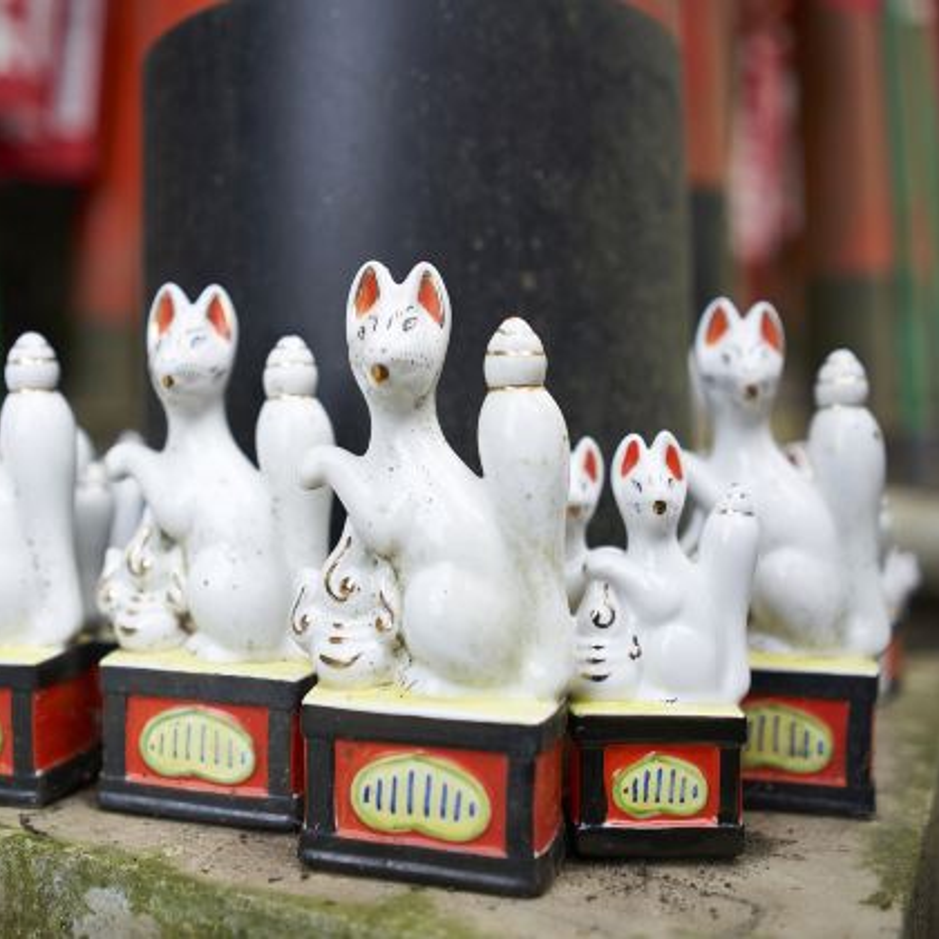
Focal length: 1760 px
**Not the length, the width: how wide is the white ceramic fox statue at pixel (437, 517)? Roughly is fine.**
55 millimetres

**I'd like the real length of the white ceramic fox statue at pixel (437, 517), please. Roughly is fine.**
93 millimetres

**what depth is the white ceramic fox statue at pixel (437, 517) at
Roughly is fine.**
387 millimetres

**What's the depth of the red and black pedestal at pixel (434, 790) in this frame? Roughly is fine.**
381 millimetres

